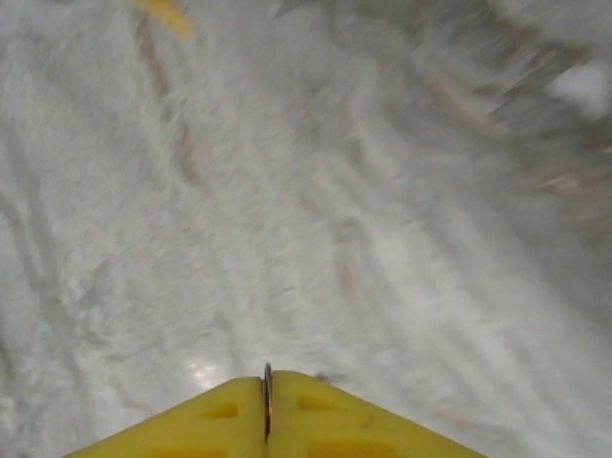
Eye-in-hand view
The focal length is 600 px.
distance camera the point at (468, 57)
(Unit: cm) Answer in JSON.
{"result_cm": 23.8}
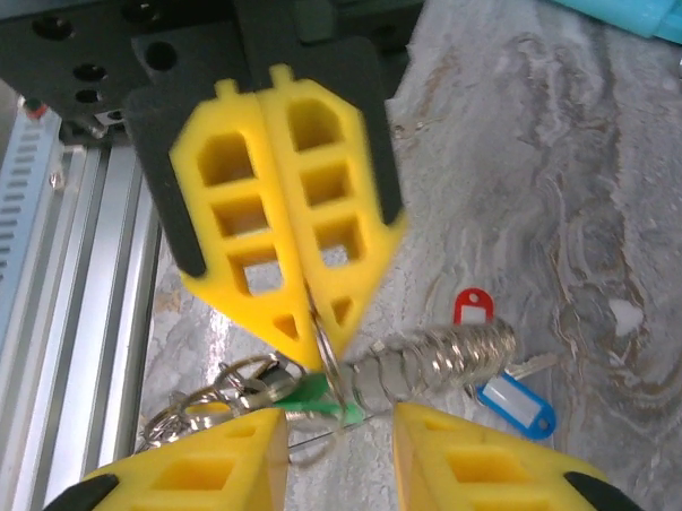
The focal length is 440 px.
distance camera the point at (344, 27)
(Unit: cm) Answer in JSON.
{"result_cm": 11.3}
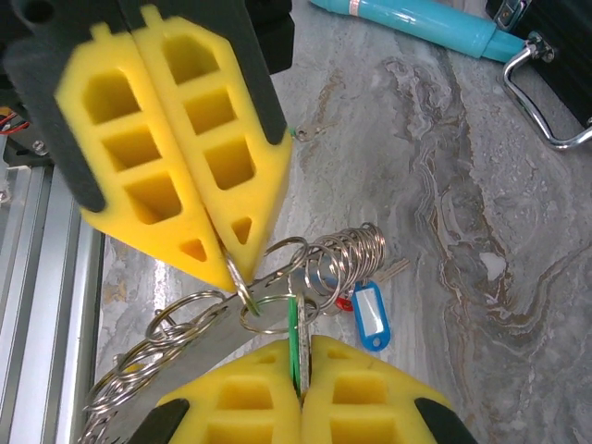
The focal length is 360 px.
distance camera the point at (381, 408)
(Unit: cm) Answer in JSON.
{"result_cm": 6.0}
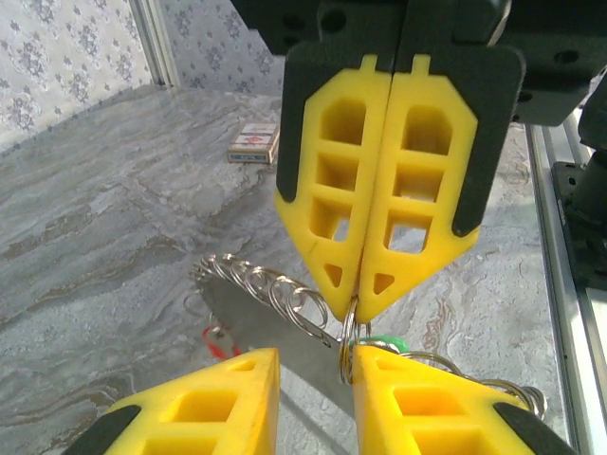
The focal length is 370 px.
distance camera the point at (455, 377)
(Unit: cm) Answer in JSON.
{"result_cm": 7.2}
